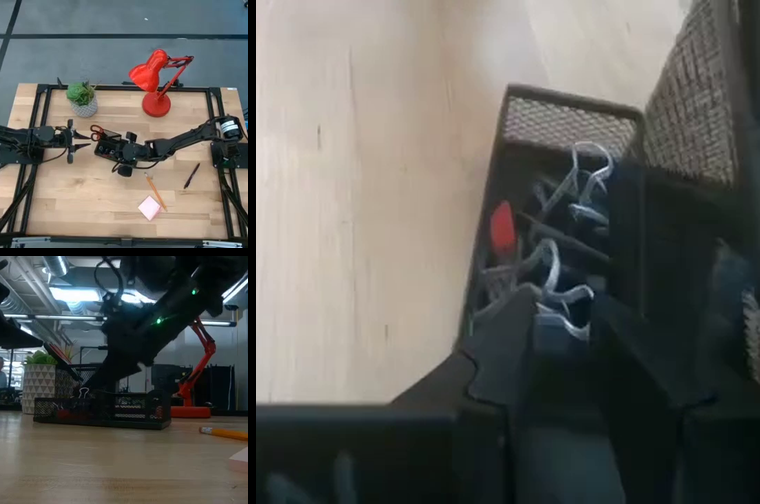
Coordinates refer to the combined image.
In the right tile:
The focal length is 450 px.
Query: I need the distance from the fingertips to the small red eraser located at x=503, y=229.
1. 2.1 centimetres
2. 3.8 centimetres
3. 1.1 centimetres
4. 6.9 centimetres
Result: 4
